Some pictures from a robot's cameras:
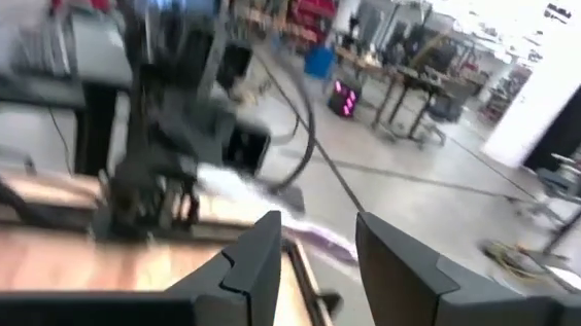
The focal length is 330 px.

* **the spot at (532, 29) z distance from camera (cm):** 534
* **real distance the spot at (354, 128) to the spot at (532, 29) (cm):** 333
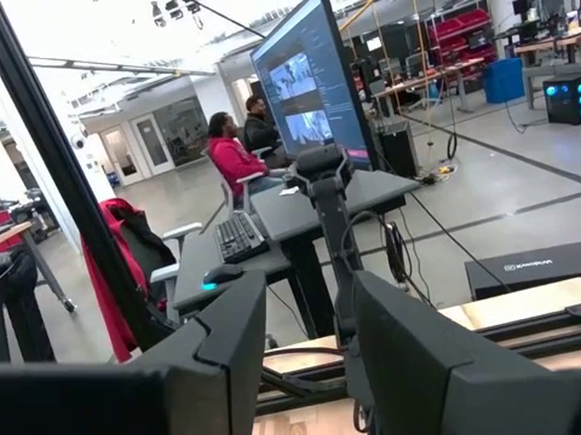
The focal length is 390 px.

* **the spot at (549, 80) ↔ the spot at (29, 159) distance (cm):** 561
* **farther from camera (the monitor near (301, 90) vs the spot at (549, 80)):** spot at (549, 80)
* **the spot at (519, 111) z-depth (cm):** 550
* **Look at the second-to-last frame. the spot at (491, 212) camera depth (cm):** 403
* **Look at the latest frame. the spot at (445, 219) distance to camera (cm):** 322
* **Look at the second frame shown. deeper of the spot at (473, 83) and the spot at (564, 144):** spot at (473, 83)
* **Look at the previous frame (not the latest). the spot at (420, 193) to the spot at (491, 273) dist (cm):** 113
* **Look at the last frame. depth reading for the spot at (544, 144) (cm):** 408
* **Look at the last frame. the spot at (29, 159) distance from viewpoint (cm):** 374
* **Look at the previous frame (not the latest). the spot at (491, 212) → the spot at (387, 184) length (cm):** 147
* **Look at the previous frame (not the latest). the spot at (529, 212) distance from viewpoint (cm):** 446
